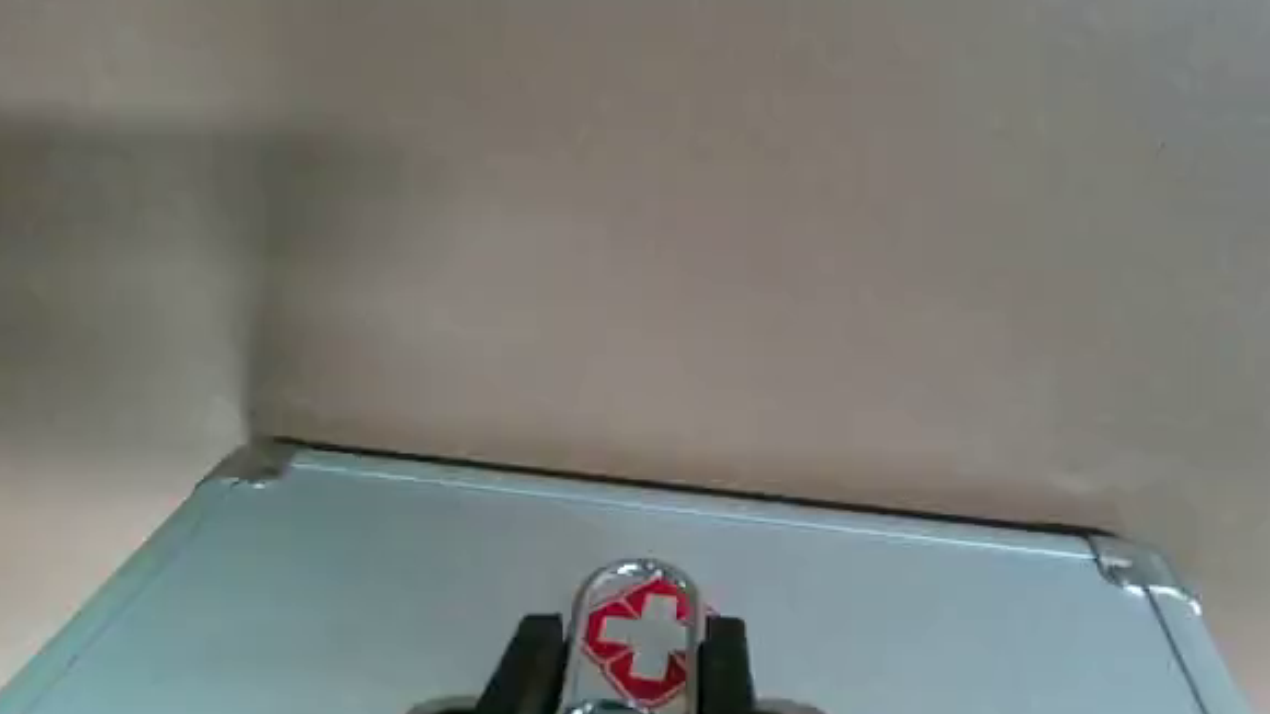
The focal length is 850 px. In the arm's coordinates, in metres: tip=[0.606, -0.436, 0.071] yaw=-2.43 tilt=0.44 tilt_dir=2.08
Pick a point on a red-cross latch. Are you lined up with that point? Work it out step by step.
Red-cross latch: pixel (638, 638)
Where the gripper would land: (635, 662)
Error right in the picture ~ -0.001 m
Error up in the picture ~ -0.003 m
Picture right, in the arm's axes = (cos(yaw), sin(yaw)) = (cos(-2.43), sin(-2.43)) = (-0.757, -0.653)
Picture up, in the arm's axes = (-sin(yaw), cos(yaw)) = (0.653, -0.757)
Move = error right * picture right + error up * picture up = -0.001 * (-0.757, -0.653) + (-0.003) * (0.653, -0.757) = (-0.001, 0.003) m
New position = tip + move = (0.606, -0.436) + (-0.001, 0.003) = (0.605, -0.433) m
Length of the move = sqrt((-0.001)**2 + 0.003**2) = 0.003 m
Lined up (within 0.02 m)? 0.003 < 0.02, so yes
